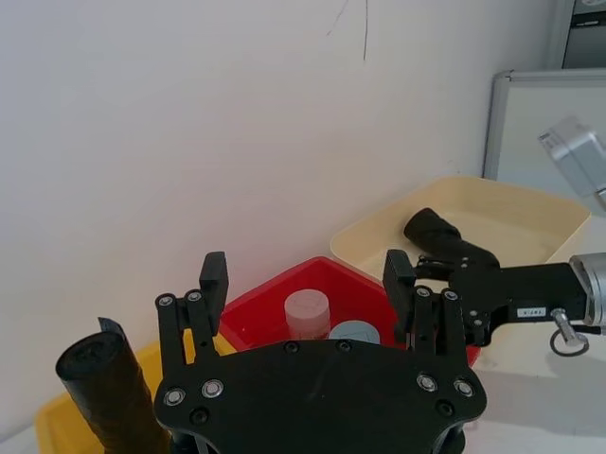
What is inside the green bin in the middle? The middle bin is red, not green, and it holds a pinkish cylindrical object and a pale bluish round one.
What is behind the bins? A plain, pale wall with a few dark marks near the top is behind them.
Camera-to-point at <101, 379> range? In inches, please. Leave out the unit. 10.2
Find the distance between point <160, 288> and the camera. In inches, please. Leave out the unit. 18.5
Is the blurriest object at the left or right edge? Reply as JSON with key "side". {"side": "right"}
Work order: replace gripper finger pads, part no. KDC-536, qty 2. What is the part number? KDC-536
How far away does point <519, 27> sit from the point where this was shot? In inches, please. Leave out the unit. 33.4
